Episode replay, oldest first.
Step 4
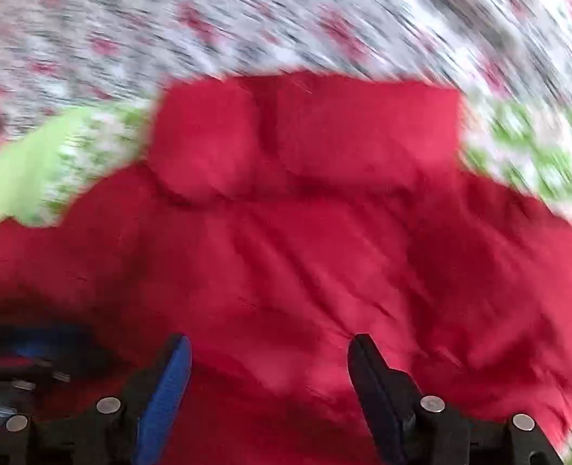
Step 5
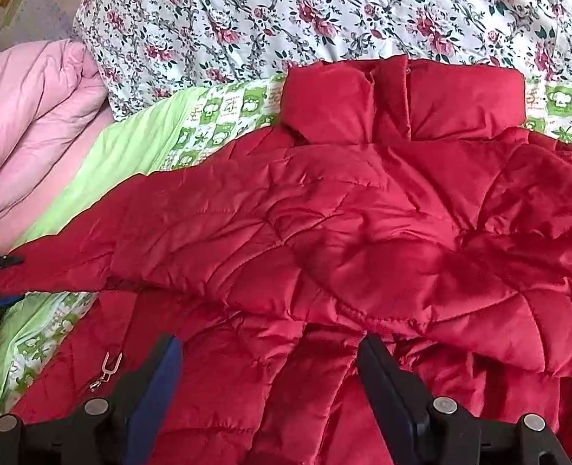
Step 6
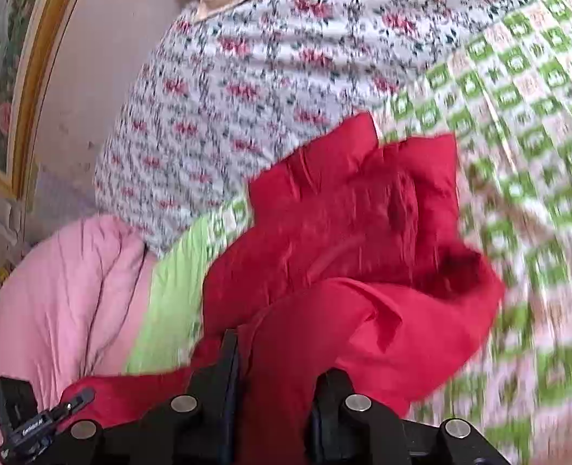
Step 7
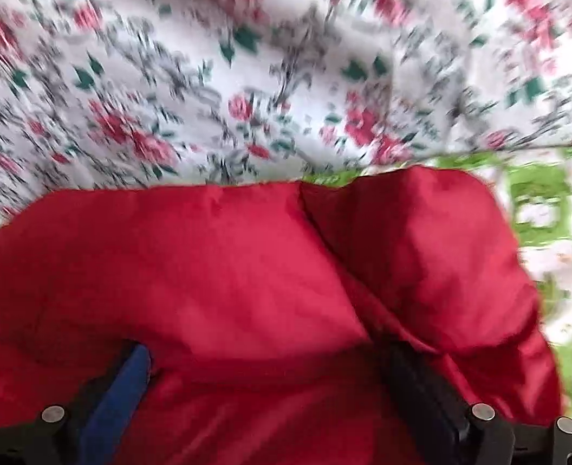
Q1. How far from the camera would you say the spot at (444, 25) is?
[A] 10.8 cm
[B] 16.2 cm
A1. [A]

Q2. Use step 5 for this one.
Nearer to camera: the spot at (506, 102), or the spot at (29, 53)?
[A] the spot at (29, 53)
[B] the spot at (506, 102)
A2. [B]

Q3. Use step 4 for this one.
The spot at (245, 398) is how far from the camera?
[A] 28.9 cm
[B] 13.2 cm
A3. [B]

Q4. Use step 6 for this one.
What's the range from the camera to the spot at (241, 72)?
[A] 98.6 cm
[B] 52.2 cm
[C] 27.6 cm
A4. [B]

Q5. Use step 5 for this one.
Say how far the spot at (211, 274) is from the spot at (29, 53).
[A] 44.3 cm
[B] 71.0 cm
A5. [B]

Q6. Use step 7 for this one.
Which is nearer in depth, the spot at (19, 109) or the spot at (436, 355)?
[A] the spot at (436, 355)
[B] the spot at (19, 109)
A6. [A]

